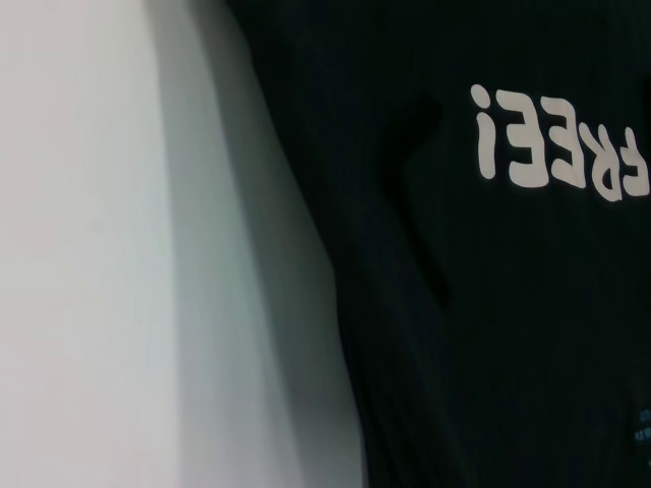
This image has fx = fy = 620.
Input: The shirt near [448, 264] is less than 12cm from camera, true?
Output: No
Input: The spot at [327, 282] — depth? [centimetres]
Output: 23.8cm
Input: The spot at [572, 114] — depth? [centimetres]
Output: 36.4cm
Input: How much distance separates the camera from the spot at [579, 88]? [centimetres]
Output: 37.5cm
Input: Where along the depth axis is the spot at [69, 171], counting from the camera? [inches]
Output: 7.4in
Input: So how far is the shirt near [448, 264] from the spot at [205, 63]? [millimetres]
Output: 130mm
